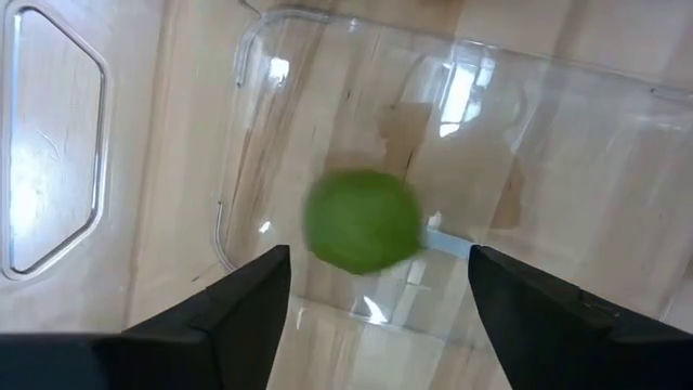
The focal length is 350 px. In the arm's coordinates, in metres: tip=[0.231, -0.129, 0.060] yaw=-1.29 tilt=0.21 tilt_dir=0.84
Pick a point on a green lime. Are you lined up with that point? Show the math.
Green lime: pixel (363, 220)
Where the gripper would land: (384, 235)
Error right in the image ≈ -0.009 m
Error up in the image ≈ 0.006 m
Image right, in the arm's axes = (cos(yaw), sin(yaw)) = (cos(-1.29), sin(-1.29)) = (0.277, -0.961)
Image up, in the arm's axes = (-sin(yaw), cos(yaw)) = (0.961, 0.277)
Move = error right * image right + error up * image up = -0.009 * (0.277, -0.961) + 0.006 * (0.961, 0.277) = (0.003, 0.010) m
Target = tip + move = (0.231, -0.129) + (0.003, 0.010) = (0.234, -0.119) m
Distance to move = sqrt(0.003^2 + 0.010^2) = 0.010 m
Lined up (within 0.02 m)? 0.010 < 0.02, so yes
